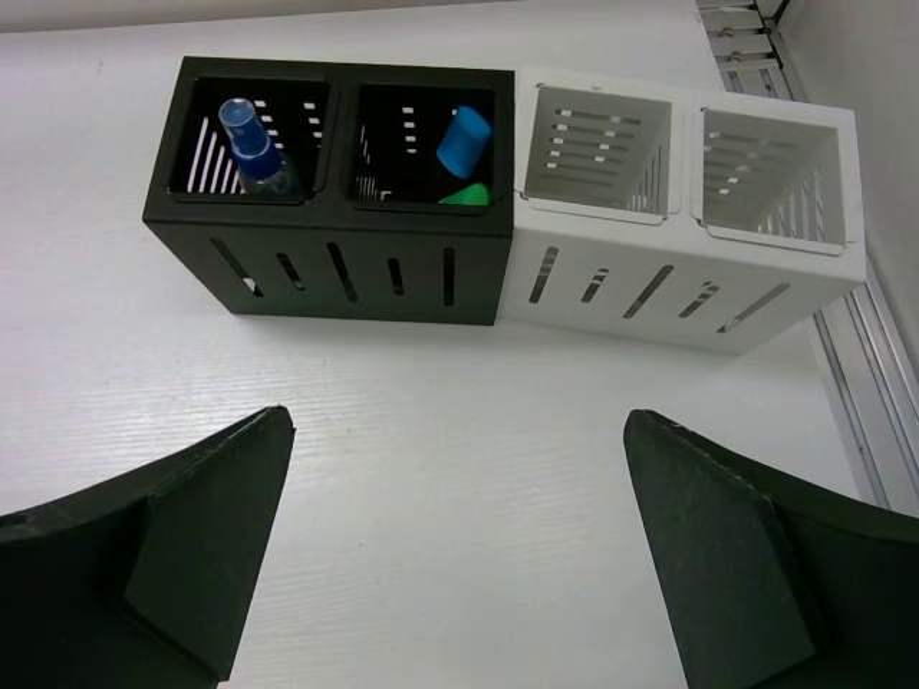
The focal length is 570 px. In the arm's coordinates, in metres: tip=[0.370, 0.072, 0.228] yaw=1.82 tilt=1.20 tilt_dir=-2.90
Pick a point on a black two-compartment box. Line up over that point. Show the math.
Black two-compartment box: at (365, 244)
Where the gripper would land: (451, 496)
Gap right in the picture: about -0.045 m
Gap up in the picture: about 0.119 m
Picture right, in the arm's axes = (cos(yaw), sin(yaw)) = (cos(1.82), sin(1.82)) = (-0.247, 0.969)
Picture up, in the arm's axes = (-sin(yaw), cos(yaw)) = (-0.969, -0.247)
Move = gap right * picture right + gap up * picture up = -0.045 * (-0.247, 0.969) + 0.119 * (-0.969, -0.247) = (-0.104, -0.073) m
Goal = tip + move = (0.370, 0.072) + (-0.104, -0.073) = (0.266, -0.001) m
Length of the move = sqrt((-0.104)^2 + (-0.073)^2) = 0.127 m
Lined up before moving (within 0.02 m)? 0.127 >= 0.02, so no
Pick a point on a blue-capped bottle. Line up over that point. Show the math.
Blue-capped bottle: at (266, 171)
Where the gripper would land: (451, 496)
Gap right in the picture: about -0.100 m
Gap up in the picture: about 0.159 m
Picture right, in the arm's axes = (cos(yaw), sin(yaw)) = (cos(1.82), sin(1.82)) = (-0.247, 0.969)
Picture up, in the arm's axes = (-sin(yaw), cos(yaw)) = (-0.969, -0.247)
Move = gap right * picture right + gap up * picture up = -0.100 * (-0.247, 0.969) + 0.159 * (-0.969, -0.247) = (-0.129, -0.136) m
Goal = tip + move = (0.370, 0.072) + (-0.129, -0.136) = (0.241, -0.064) m
Length of the move = sqrt((-0.129)^2 + (-0.136)^2) = 0.187 m
Lined up before moving (within 0.02 m)? 0.187 >= 0.02, so no
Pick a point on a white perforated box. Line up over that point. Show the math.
White perforated box: at (691, 218)
Where the gripper would land: (451, 496)
Gap right in the picture: about 0.122 m
Gap up in the picture: about 0.127 m
Picture right, in the arm's axes = (cos(yaw), sin(yaw)) = (cos(1.82), sin(1.82)) = (-0.247, 0.969)
Picture up, in the arm's axes = (-sin(yaw), cos(yaw)) = (-0.969, -0.247)
Move = gap right * picture right + gap up * picture up = 0.122 * (-0.247, 0.969) + 0.127 * (-0.969, -0.247) = (-0.153, 0.087) m
Goal = tip + move = (0.370, 0.072) + (-0.153, 0.087) = (0.217, 0.159) m
Length of the move = sqrt((-0.153)^2 + 0.087^2) = 0.176 m
Lined up before moving (within 0.02 m)? 0.176 >= 0.02, so no
